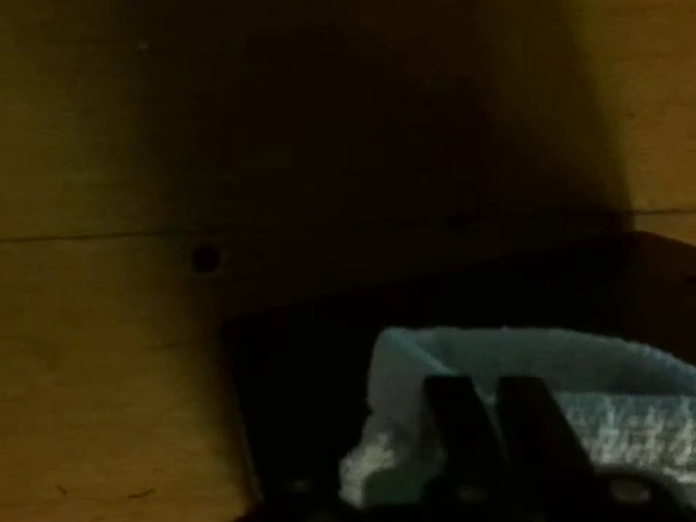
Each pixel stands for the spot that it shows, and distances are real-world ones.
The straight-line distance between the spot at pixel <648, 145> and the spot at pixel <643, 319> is 10.1 cm.
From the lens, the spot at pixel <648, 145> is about 33.5 cm away.
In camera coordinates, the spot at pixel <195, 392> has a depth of 32.3 cm.
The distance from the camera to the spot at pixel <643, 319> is 25.0 cm.
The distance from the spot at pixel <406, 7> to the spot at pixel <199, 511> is 16.6 cm.
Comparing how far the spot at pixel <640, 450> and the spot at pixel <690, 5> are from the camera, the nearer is the spot at pixel <640, 450>.
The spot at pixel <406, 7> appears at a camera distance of 31.4 cm.
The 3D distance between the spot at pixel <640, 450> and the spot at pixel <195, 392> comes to 17.2 cm.
